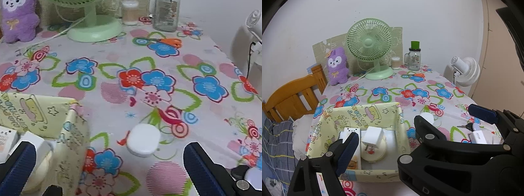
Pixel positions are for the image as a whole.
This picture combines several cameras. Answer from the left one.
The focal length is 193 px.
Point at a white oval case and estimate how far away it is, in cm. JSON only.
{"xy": [143, 139], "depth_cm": 27.0}
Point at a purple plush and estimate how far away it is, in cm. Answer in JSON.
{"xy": [18, 8], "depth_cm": 51.0}
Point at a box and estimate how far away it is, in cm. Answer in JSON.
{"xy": [36, 111], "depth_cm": 23.9}
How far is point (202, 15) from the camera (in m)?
0.668
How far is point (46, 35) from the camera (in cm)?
59.3
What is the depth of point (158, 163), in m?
0.256
